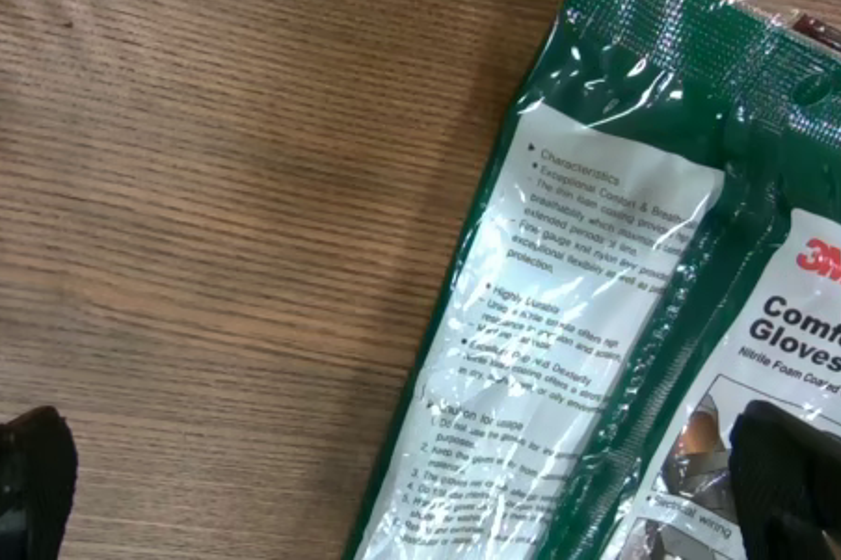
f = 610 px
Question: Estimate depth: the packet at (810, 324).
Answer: Estimated at 6 in.

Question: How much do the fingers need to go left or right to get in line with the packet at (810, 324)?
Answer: Just about 4 in to the right.

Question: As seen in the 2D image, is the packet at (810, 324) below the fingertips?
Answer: No.

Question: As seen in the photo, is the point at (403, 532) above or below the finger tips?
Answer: In the photo, the point at (403, 532) is below the finger tips.

